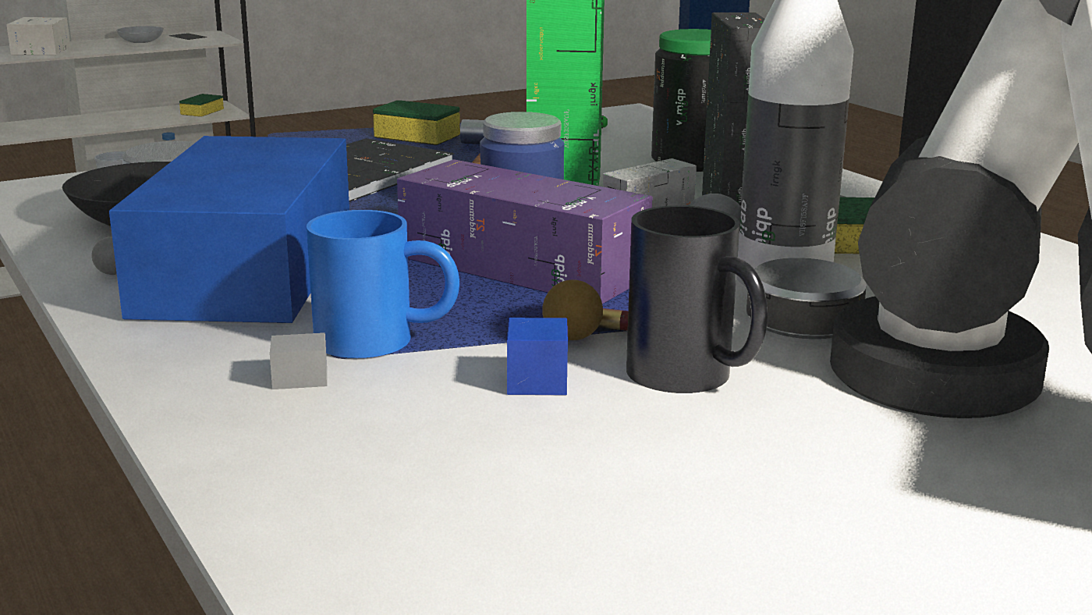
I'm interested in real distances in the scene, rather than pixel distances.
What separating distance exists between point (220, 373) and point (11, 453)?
1502mm

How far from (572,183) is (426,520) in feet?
1.381

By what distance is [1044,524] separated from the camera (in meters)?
0.661

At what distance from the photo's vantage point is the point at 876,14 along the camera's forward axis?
4.694 m

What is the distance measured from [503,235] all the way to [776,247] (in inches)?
8.35

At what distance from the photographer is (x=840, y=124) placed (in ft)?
3.092

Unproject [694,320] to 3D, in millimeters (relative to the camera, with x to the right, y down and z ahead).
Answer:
(94, 8, 792)

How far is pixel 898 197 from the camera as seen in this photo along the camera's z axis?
75.1 centimetres

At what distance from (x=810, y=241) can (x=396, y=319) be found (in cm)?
32.9

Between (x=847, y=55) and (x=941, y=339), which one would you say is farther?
(x=847, y=55)

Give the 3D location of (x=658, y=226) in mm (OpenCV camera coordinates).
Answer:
(75, -54, 835)

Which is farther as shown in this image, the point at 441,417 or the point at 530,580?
the point at 441,417

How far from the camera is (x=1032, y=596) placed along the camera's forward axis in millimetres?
600

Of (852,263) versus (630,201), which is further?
(852,263)

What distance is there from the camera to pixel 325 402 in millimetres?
793

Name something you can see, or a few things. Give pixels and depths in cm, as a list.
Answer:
- block (537, 356): 79.5 cm
- box (227, 229): 88.8 cm

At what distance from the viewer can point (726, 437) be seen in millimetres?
752

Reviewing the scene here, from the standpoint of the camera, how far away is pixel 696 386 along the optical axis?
80.9cm
